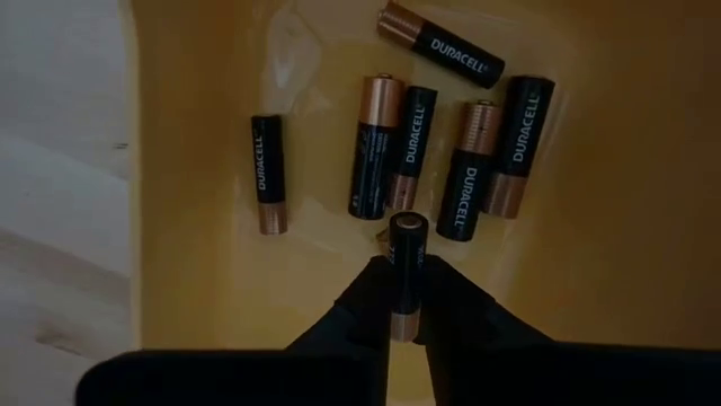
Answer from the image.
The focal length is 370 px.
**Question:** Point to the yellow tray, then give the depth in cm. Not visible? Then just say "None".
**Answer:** (x=586, y=226), 12 cm

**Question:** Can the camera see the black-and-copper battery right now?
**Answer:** yes

